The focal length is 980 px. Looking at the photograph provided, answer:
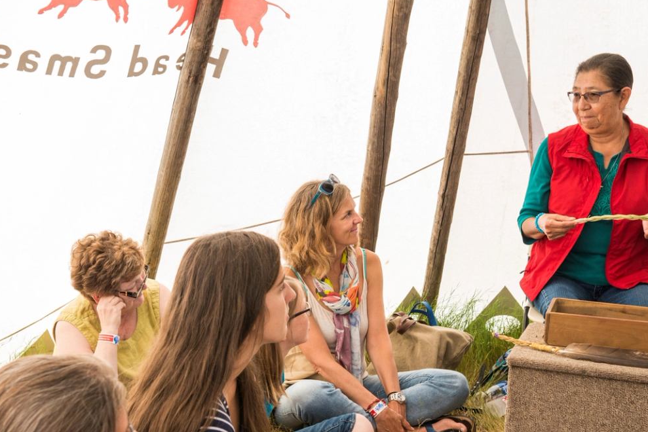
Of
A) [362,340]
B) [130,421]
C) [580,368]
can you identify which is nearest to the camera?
[130,421]

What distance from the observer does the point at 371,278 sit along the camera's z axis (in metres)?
3.93

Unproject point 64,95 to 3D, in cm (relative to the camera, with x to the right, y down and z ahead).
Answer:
(-111, -51, 413)

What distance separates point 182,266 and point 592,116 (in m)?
2.11

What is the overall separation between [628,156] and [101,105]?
2.20 m

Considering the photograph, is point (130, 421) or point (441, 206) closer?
point (130, 421)

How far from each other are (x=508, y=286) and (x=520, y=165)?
0.65 meters

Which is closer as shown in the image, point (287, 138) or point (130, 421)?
point (130, 421)

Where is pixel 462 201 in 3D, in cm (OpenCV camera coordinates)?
(74, -8, 536)

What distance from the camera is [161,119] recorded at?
4587 millimetres

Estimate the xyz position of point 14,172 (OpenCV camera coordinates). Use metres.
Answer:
(-1.30, -0.18, 4.04)

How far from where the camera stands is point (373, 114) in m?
4.93

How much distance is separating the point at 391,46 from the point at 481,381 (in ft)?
5.47

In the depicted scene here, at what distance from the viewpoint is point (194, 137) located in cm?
476

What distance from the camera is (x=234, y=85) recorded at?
189 inches

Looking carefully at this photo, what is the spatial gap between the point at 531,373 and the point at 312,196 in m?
1.12

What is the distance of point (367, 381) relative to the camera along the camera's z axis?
13.1ft

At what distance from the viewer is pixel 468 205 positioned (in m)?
5.36

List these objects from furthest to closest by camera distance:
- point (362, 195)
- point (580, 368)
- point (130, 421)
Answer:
point (362, 195), point (580, 368), point (130, 421)

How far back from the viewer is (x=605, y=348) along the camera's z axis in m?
3.11

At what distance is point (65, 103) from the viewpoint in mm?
4144

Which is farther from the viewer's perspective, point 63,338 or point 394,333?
point 394,333

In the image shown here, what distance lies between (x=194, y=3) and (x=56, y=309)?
1.55m
